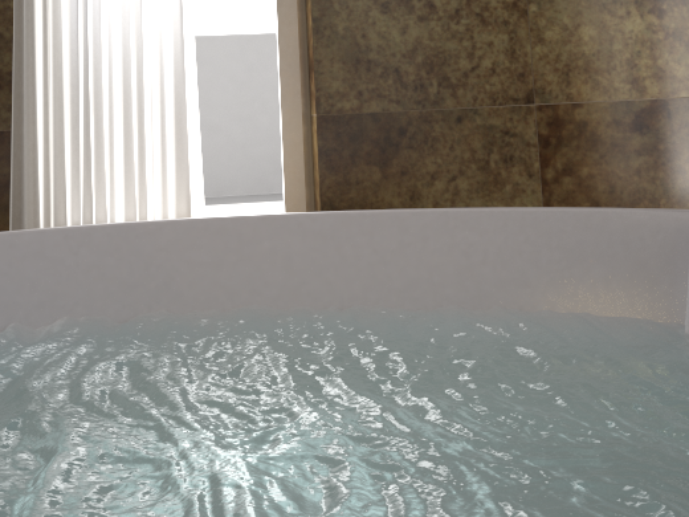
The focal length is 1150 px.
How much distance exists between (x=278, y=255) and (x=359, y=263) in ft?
0.42

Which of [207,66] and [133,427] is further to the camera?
[207,66]

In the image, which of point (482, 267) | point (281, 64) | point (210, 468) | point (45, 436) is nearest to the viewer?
point (210, 468)

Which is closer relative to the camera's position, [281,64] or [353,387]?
[353,387]

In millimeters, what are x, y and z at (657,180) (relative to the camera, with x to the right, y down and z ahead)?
(906, -222, 3394)

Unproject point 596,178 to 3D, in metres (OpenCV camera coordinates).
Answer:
(0.72, -0.23, 3.36)

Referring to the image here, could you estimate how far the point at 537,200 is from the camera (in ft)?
11.0

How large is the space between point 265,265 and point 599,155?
1.78 meters

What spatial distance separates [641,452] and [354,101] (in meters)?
2.30

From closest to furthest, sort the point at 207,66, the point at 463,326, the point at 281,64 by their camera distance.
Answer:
the point at 463,326 → the point at 281,64 → the point at 207,66

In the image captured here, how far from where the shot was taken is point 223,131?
18.8 feet

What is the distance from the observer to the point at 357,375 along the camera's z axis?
4.41 feet

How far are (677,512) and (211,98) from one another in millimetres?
5002

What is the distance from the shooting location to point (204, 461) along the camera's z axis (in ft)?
3.39

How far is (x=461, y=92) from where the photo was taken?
3.27m

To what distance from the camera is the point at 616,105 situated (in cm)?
335

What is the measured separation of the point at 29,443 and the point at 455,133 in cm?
229

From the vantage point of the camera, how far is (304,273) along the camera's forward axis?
182cm

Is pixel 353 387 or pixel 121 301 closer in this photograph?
pixel 353 387

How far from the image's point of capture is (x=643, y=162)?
3381 millimetres

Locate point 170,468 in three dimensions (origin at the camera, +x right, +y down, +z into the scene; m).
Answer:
(-0.14, 0.17, 1.02)

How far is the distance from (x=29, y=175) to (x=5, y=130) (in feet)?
0.50

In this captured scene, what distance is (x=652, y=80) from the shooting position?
3360mm
